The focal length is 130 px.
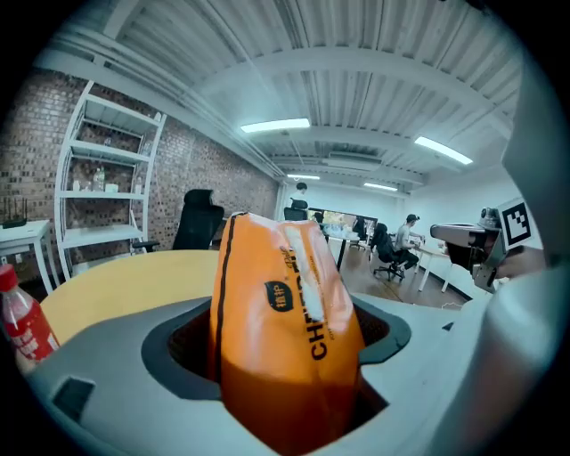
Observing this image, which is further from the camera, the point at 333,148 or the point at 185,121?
the point at 333,148

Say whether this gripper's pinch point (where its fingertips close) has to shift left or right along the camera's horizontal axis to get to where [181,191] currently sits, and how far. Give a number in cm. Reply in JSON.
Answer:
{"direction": "left", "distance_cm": 182.6}

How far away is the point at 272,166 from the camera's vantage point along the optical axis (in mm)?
4652

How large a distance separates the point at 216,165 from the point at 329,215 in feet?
16.23

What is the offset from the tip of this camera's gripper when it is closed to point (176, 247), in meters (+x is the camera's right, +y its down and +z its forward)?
(-0.958, 0.120, 0.898)

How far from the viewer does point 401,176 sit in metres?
3.36

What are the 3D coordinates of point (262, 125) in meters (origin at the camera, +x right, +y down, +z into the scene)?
(-0.345, -1.618, 1.817)

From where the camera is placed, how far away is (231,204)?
11.214 ft

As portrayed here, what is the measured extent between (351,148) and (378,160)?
77.4 centimetres

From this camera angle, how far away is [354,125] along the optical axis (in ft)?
6.98

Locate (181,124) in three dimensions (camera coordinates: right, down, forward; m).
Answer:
(-1.753, -1.766, 1.625)

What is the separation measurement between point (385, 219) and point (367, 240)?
123.4 cm

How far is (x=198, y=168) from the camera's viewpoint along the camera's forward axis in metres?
2.25

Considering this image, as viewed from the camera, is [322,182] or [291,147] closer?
[291,147]

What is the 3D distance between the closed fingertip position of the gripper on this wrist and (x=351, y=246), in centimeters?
582.1

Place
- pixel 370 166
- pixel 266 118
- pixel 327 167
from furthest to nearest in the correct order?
pixel 327 167
pixel 370 166
pixel 266 118

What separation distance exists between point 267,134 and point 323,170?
109.50 inches

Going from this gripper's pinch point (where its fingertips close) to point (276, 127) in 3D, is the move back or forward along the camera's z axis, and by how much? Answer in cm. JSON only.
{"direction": "forward", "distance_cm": 174.9}

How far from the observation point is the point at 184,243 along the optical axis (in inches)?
39.01

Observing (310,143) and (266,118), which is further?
(310,143)

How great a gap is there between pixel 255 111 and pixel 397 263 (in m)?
4.28

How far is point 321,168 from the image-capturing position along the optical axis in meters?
4.68

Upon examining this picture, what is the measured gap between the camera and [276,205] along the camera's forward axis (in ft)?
19.98

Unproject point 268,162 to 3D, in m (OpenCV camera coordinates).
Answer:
(-0.525, -2.180, 4.243)

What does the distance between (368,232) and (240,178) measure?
552.7 centimetres

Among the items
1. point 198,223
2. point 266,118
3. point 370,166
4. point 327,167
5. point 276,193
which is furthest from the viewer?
point 276,193

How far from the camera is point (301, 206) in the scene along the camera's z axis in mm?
1938
